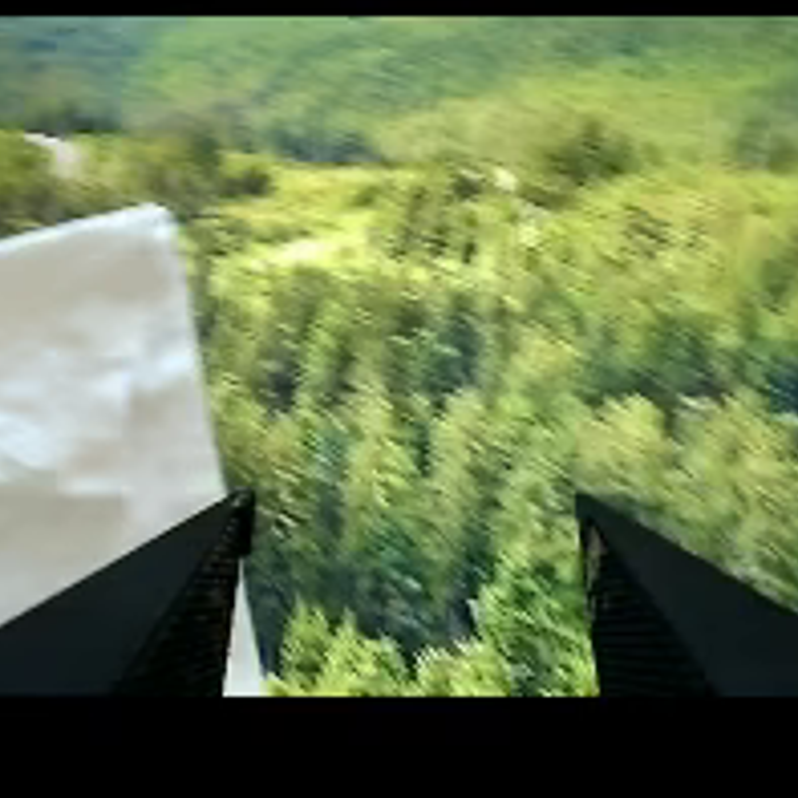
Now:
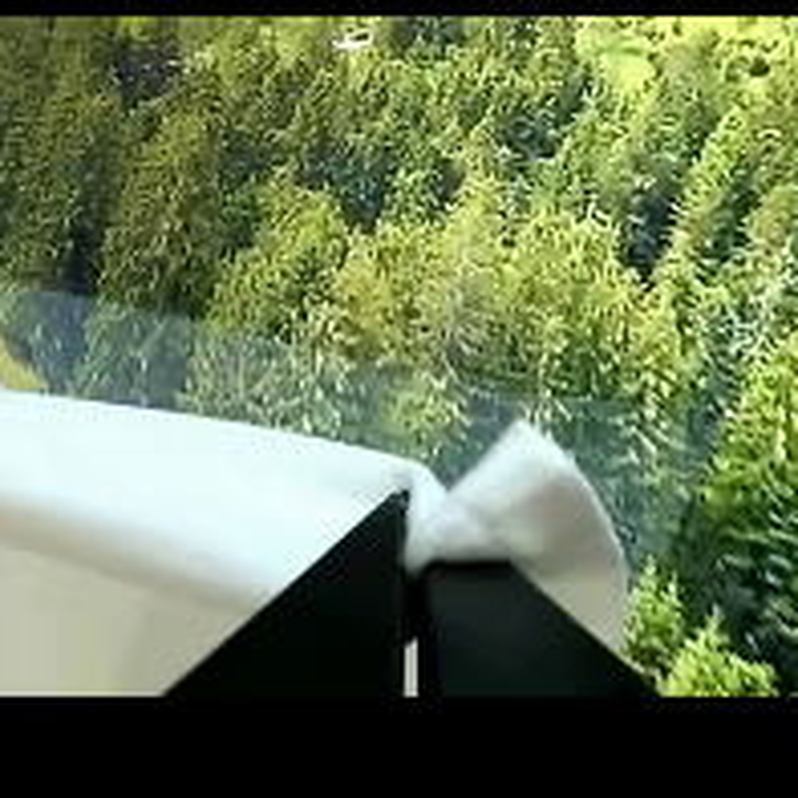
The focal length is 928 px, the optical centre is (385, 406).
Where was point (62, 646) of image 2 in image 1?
out of view
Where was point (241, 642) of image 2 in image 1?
on the gripper
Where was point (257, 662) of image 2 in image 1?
on the gripper
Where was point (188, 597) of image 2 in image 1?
out of view
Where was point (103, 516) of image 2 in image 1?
out of view
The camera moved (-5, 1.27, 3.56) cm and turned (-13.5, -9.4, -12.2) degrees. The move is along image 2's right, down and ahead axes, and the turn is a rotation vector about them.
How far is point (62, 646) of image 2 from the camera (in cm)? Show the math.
Match in image 1: out of view, so can't triangulate
Depth by eye: about 34.2 cm
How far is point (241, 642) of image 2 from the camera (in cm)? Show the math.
Match in image 1: it moves with the camera, so can't triangulate
Depth by eye: about 13.4 cm
